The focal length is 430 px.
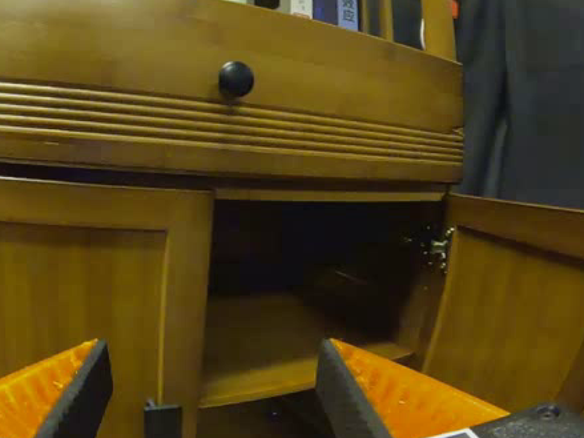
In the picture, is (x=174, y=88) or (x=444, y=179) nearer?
(x=174, y=88)

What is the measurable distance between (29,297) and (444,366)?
403 millimetres

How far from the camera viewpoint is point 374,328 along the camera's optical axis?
1.753 ft

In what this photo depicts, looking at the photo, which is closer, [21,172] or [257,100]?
[21,172]

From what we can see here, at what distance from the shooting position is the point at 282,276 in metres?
0.730

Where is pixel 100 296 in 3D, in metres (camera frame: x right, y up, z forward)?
(-0.137, -0.069, 0.288)

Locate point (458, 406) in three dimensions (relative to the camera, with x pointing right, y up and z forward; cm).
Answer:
(5.1, -6.4, 10.8)

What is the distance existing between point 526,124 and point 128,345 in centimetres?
106.7

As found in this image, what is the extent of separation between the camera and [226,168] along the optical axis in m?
0.292

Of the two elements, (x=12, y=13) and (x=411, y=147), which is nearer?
(x=12, y=13)

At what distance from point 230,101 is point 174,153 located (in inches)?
2.30

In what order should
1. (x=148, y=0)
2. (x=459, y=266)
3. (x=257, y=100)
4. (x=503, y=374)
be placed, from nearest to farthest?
(x=148, y=0) → (x=257, y=100) → (x=503, y=374) → (x=459, y=266)

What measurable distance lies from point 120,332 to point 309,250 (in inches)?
15.58

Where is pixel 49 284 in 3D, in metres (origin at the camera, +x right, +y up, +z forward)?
(-0.167, -0.059, 0.265)

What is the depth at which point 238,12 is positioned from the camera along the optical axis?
0.272 meters

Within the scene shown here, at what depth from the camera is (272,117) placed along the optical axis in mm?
304

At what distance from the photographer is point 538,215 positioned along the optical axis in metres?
0.325

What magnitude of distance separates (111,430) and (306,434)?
1.495 feet

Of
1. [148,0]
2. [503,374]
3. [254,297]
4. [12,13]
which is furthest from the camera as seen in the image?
[254,297]

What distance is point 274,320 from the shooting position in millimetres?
568

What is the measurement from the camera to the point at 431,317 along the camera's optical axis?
1.452ft

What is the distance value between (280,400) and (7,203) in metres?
0.709

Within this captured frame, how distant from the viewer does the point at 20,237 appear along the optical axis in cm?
24.4
